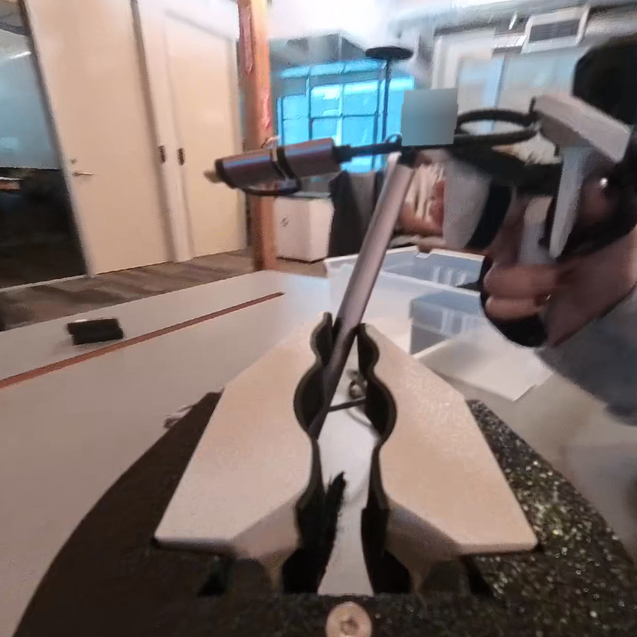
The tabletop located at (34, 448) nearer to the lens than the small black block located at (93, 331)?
Yep.
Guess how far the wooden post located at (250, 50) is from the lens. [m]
It's about 3.512 m away.
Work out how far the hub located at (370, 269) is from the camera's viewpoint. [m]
About 0.140 m from the camera.
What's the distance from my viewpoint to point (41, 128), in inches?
140.2 in from the camera.
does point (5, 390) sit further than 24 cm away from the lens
Yep.
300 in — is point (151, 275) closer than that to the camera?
Yep.
